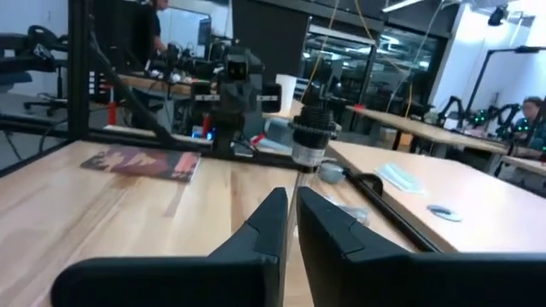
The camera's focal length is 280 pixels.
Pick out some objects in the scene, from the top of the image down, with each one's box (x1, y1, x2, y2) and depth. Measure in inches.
1. computer monitor: [197, 17, 212, 46], 110.8 in
2. dark red book: [80, 145, 200, 182], 24.0 in
3. blue face mask: [376, 163, 425, 194], 32.2 in

